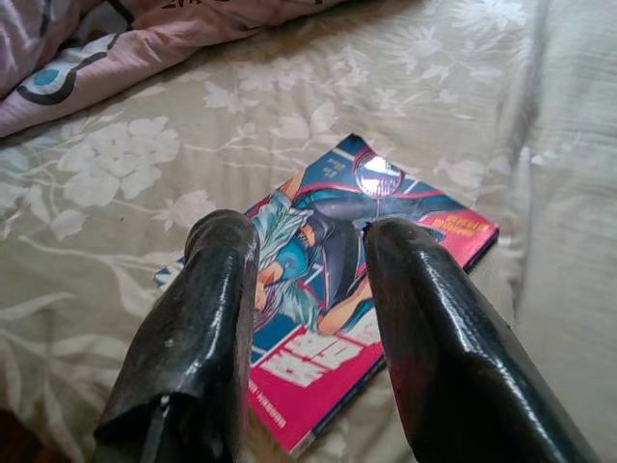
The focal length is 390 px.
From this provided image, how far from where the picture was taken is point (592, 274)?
26.9 centimetres

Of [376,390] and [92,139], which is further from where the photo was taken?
[92,139]

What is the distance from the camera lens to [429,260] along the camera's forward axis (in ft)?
0.232

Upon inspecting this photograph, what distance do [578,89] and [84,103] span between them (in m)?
0.512

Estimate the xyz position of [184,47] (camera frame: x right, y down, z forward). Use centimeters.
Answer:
(-13.7, -20.7, 43.7)

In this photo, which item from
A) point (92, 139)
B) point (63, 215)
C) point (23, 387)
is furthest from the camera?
point (92, 139)

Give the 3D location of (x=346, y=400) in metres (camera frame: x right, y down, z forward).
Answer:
(0.025, 0.102, 0.229)

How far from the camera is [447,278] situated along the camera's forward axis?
66mm

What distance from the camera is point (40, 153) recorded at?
38.8 centimetres

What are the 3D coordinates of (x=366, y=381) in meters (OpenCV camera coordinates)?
(0.038, 0.094, 0.236)

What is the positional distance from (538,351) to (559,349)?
14 millimetres

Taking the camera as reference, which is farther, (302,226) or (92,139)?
(92,139)

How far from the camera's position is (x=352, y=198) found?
0.315 meters

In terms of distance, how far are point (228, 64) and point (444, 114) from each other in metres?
0.252

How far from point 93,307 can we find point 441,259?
0.293 m

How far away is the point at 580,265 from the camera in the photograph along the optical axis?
0.273 meters

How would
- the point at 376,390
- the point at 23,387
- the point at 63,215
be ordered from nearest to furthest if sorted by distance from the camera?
the point at 376,390 → the point at 23,387 → the point at 63,215

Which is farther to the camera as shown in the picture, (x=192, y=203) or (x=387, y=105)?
(x=387, y=105)

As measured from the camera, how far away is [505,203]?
0.307m

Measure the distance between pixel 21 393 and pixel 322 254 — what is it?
241 mm

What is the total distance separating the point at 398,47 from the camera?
0.443 meters

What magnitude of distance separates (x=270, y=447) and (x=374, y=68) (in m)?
0.378

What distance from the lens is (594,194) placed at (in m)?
0.307
